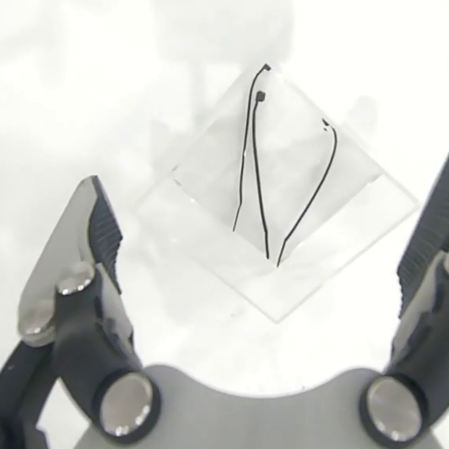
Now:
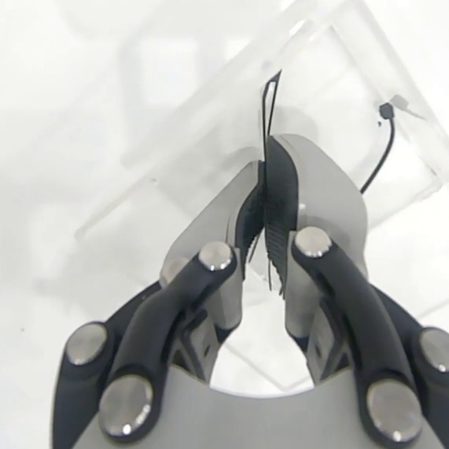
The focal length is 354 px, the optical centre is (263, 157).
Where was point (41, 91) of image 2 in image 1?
[117, 112]
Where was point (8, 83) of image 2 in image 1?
[98, 107]
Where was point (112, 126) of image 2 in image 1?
[159, 135]
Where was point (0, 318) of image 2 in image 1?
hidden
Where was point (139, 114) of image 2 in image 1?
[176, 127]
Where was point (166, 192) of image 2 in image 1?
[191, 182]
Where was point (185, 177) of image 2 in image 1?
[205, 171]
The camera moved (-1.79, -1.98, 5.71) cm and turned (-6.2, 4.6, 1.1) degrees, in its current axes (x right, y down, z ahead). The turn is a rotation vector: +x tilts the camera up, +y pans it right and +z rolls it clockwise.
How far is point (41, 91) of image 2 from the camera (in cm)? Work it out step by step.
Match in image 1: (117, 112)
Lens distortion: small
Without the rotation = (117, 112) rotated by (6.2, -4.6, -1.1) degrees = (78, 73)
Parallax in x = 78 - 41 = 37 px
Pixels from centre = 78 - 263 = -185 px
Depth = (focal length * move right - pixels from centre * move ahead) / parallax = (354 * (-1.79) - (-185) * 5.71) / 37 = (-633.66 - (-1056.35)) / 37 = 422.69 / 37 = 11.4 cm
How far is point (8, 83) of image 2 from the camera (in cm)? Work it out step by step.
Match in image 1: (98, 107)
Lens distortion: small
Without the rotation = (98, 107) rotated by (6.2, -4.6, -1.1) degrees = (56, 68)
Parallax in x = 56 - 8 = 48 px
Pixels from centre = 56 - 263 = -207 px
Depth = (focal length * move right - pixels from centre * move ahead) / parallax = (354 * (-1.79) - (-207) * 5.71) / 48 = (-633.66 - (-1181.97)) / 48 = 548.31 / 48 = 11.4 cm
